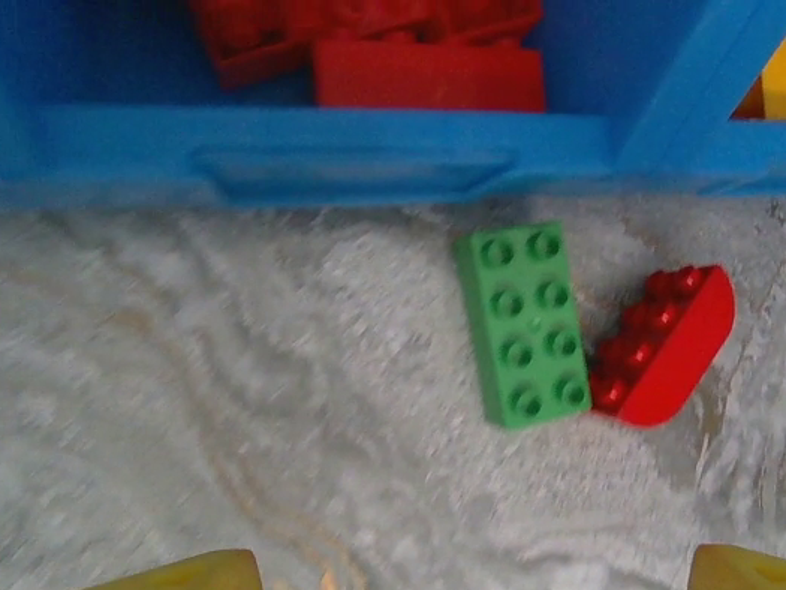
### Is the red brick at (666, 349) placed to the right of the hand? True or false?
true

### To line up with the green brick at (524, 324), should the gripper sidestep left or right?
right

### Would the gripper fingertips undershoot the green brick at (524, 324) given a forward move of 15 centimeters? True or false?
false

